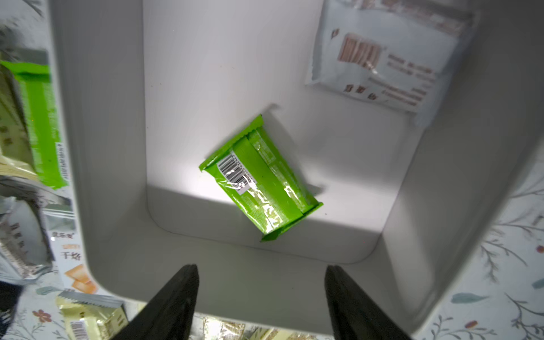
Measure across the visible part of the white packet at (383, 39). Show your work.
Physical size ~ 7.9 cm
Opposite edges: (320, 14), (458, 69)
Apparent size = sqrt((458 - 320)**2 + (69 - 14)**2) = 149 px
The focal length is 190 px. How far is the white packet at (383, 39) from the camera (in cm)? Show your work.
Distance = focal length * physical size / apparent size = 190 * 7.9 / 149 = 10.1 cm
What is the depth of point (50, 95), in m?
0.118
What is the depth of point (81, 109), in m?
0.085
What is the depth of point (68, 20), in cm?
7.4
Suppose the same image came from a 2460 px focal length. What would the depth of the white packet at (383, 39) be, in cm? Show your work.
Distance = focal length * physical size / apparent size = 2460 * 7.9 / 149 = 130.4 cm
